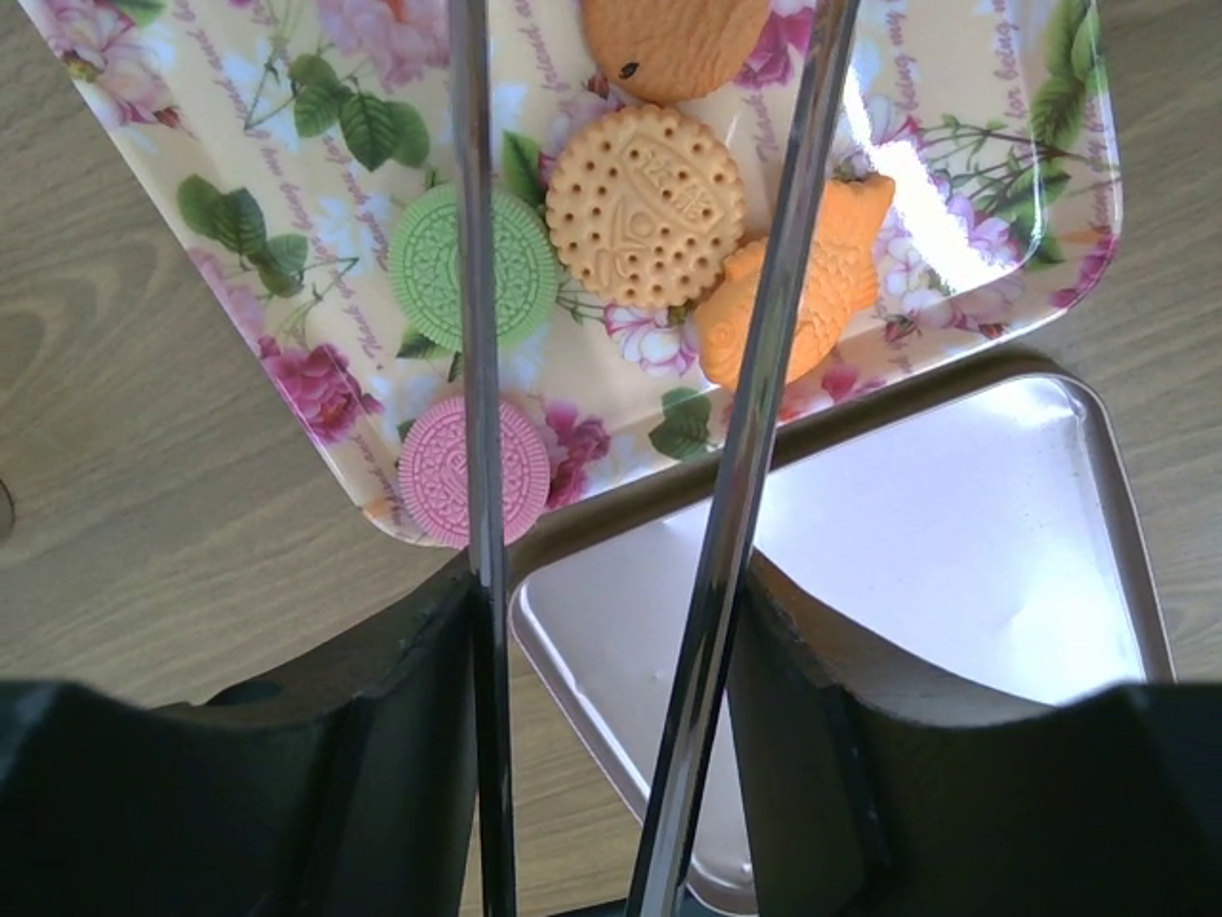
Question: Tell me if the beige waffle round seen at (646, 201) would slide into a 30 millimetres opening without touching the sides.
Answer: no

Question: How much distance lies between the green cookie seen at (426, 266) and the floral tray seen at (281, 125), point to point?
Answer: 50 millimetres

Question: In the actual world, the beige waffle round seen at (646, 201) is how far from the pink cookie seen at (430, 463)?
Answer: 94 millimetres

